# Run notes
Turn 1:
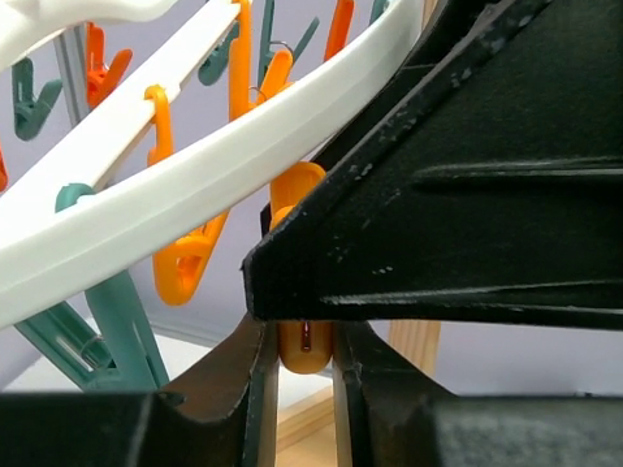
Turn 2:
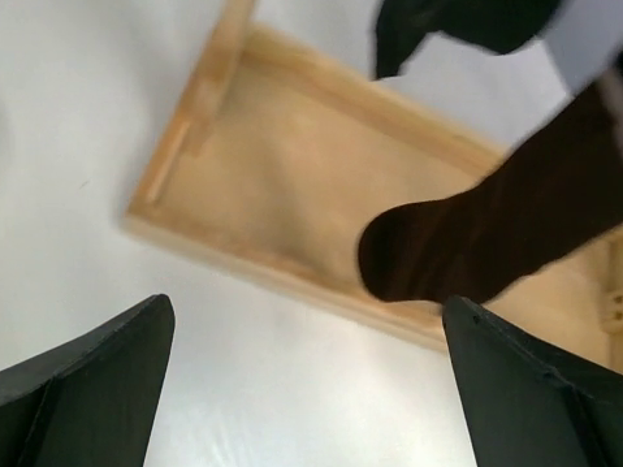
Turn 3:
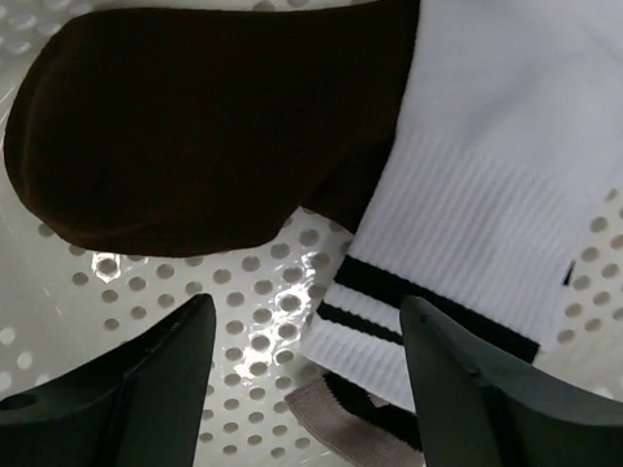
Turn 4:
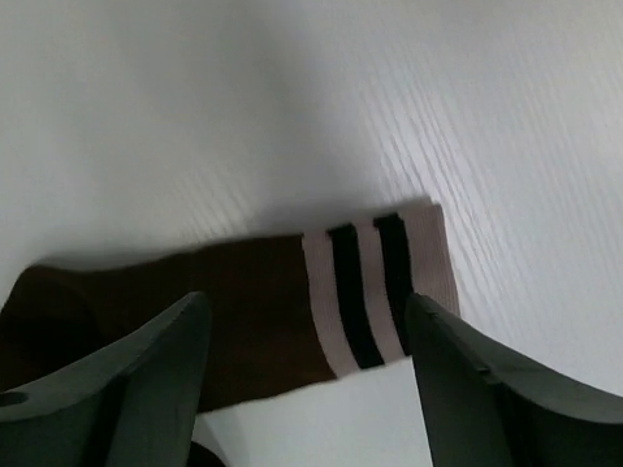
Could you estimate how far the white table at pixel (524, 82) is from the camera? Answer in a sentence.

From the look of it, the white table at pixel (524, 82) is 7.8 inches from the camera.

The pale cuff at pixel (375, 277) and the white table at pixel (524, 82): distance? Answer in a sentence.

Measured in 3D, the distance from the pale cuff at pixel (375, 277) to the white table at pixel (524, 82) is 3.8 inches.

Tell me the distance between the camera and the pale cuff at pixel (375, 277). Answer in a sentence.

From the viewpoint of this photo, the pale cuff at pixel (375, 277) is 8.4 inches away.

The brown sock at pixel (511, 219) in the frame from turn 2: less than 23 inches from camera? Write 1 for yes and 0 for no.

1

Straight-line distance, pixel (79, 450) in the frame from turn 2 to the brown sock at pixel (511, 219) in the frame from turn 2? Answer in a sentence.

The straight-line distance between pixel (79, 450) in the frame from turn 2 and the brown sock at pixel (511, 219) in the frame from turn 2 is 9.6 inches.

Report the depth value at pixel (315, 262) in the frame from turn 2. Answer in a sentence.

The range from the camera to pixel (315, 262) in the frame from turn 2 is 19.0 inches.

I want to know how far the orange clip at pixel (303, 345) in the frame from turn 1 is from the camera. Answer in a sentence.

The orange clip at pixel (303, 345) in the frame from turn 1 has a depth from the camera of 4.8 inches.

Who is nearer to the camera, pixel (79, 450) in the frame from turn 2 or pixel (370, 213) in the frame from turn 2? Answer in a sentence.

Looking at pixel (79, 450) in the frame from turn 2 and pixel (370, 213) in the frame from turn 2, the camera sits closer to pixel (79, 450) in the frame from turn 2.

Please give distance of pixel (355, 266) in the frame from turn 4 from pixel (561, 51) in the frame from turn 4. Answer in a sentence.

The distance of pixel (355, 266) in the frame from turn 4 from pixel (561, 51) in the frame from turn 4 is about 4.6 inches.

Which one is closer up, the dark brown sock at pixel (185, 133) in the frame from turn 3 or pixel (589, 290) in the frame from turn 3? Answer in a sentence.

For the dark brown sock at pixel (185, 133) in the frame from turn 3 versus pixel (589, 290) in the frame from turn 3, closer to the camera is the dark brown sock at pixel (185, 133) in the frame from turn 3.

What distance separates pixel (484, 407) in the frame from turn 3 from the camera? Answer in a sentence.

The camera depth at pixel (484, 407) in the frame from turn 3 is 3.0 inches.

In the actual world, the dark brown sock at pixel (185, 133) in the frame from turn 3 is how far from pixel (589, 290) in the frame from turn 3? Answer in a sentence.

The actual distance between the dark brown sock at pixel (185, 133) in the frame from turn 3 and pixel (589, 290) in the frame from turn 3 is close to 6.4 inches.

